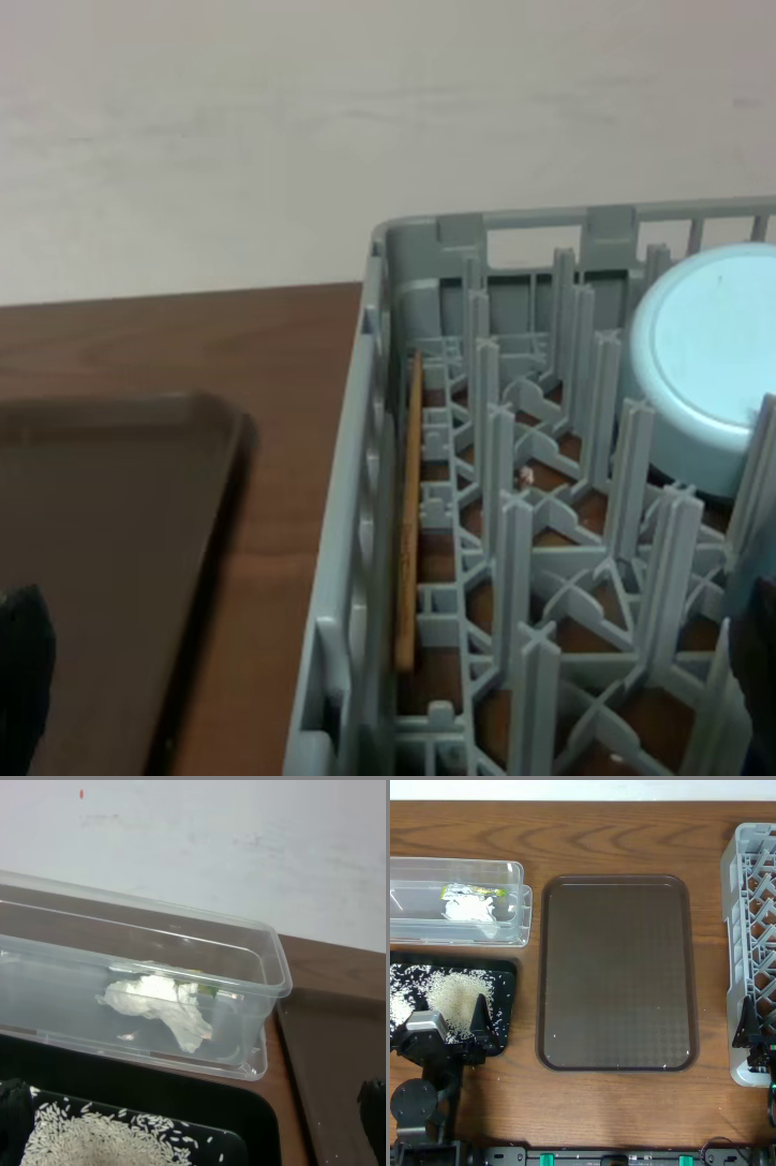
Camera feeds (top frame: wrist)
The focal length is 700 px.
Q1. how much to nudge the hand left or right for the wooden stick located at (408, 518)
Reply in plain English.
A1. Looks like 11 mm to the right.

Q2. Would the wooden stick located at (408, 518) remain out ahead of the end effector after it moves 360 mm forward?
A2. no

